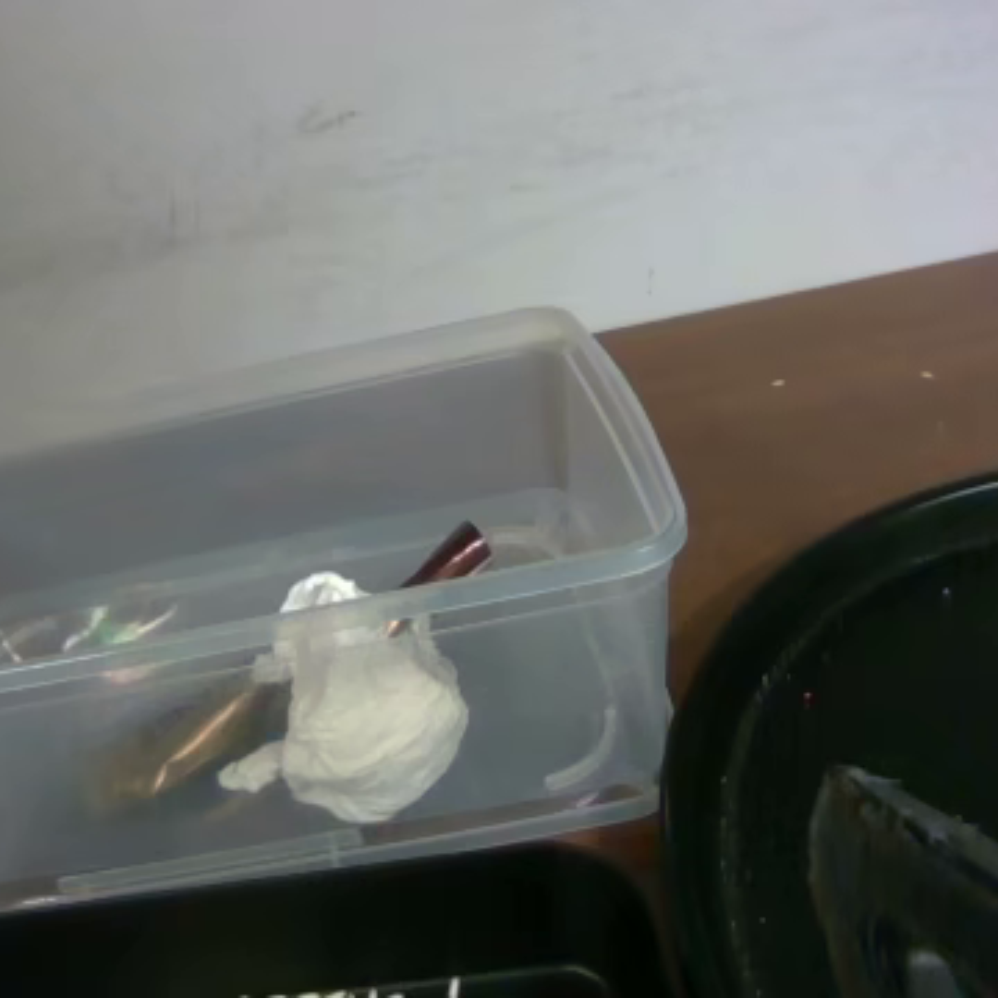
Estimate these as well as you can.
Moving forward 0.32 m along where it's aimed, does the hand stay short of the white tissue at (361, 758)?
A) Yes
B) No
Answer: B
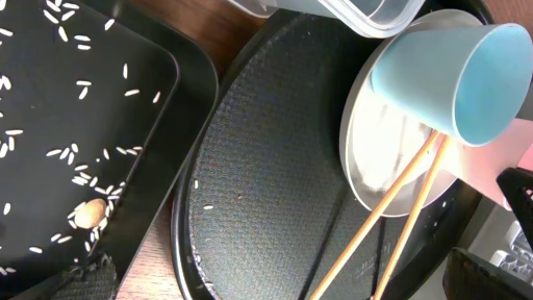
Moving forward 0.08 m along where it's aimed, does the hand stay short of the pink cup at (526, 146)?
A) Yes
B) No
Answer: A
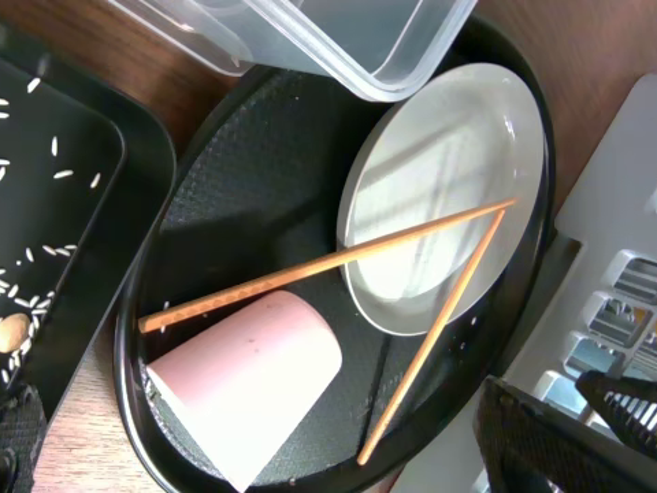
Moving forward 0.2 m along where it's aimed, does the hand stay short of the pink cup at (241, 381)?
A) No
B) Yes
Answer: A
